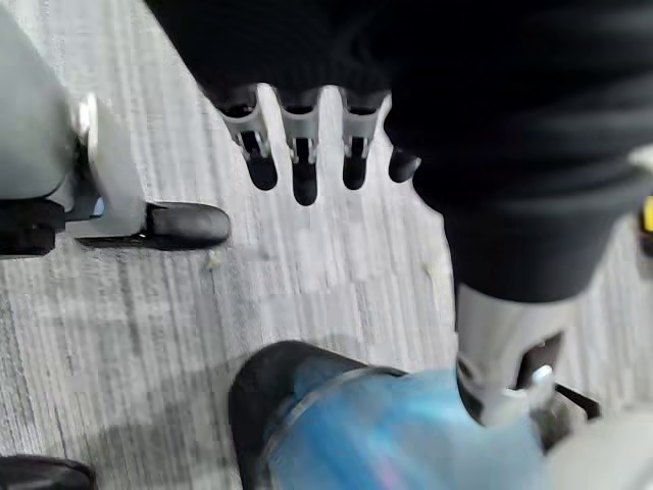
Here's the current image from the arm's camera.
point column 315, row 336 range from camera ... 21 inches
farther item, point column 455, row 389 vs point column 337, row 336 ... point column 337, row 336
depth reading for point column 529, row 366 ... 3 inches
